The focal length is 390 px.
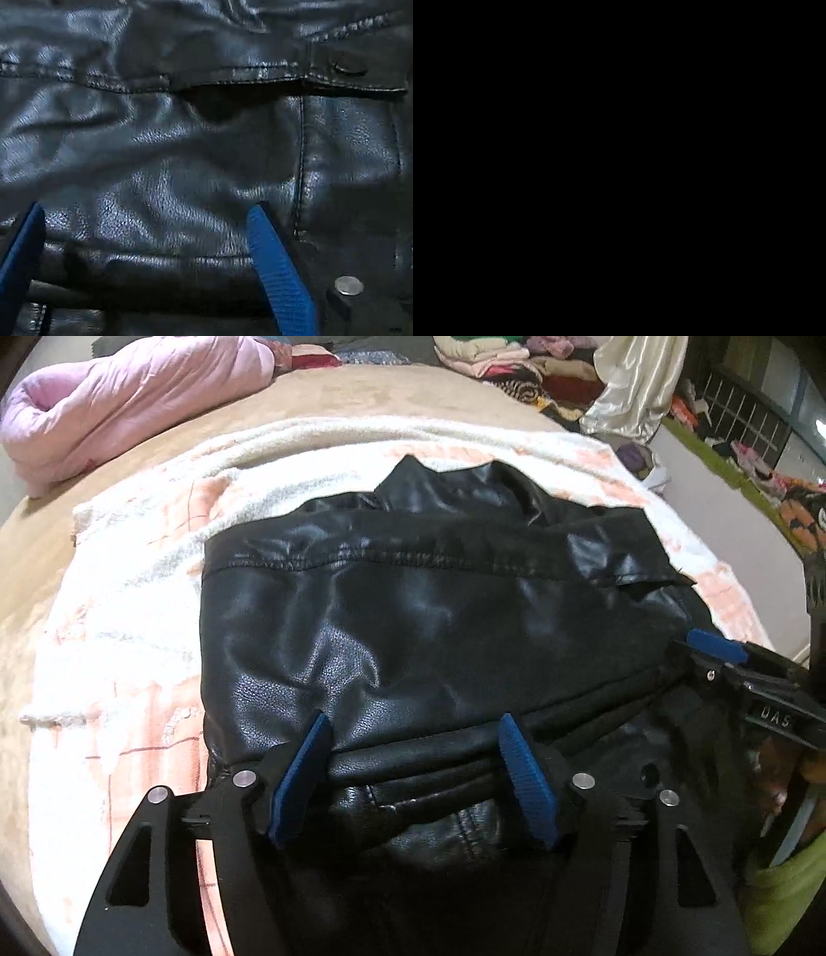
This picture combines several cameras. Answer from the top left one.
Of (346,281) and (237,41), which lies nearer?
(346,281)

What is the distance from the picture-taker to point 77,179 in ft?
0.475

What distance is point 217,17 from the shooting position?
189 mm

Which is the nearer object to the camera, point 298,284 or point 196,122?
point 298,284

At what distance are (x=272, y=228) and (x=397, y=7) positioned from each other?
0.153m

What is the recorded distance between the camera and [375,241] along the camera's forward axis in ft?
0.404

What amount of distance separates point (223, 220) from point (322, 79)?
0.068 metres

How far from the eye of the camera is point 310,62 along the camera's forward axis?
151 mm

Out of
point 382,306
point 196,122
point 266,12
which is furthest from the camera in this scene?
point 266,12

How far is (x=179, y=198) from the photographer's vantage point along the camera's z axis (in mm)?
137

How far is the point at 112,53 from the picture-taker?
183 millimetres

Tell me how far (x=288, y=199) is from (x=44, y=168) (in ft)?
0.320

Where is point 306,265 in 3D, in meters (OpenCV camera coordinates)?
(0.025, 0.024, 0.090)

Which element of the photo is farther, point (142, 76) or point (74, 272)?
point (142, 76)

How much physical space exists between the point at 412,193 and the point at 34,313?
0.156 meters

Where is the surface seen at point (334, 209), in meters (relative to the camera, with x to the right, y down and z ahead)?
(0.044, 0.015, 0.127)

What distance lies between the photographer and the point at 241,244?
12.9 centimetres

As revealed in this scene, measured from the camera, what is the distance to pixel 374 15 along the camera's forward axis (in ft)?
0.586

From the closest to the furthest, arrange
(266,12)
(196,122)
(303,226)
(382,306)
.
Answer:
(382,306) → (303,226) → (196,122) → (266,12)

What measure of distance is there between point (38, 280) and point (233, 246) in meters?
0.079

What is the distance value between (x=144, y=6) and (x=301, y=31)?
8.6 cm

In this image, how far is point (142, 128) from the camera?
162 millimetres

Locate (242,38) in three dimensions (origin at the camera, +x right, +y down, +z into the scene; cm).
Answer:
(1.8, -5.7, 16.6)
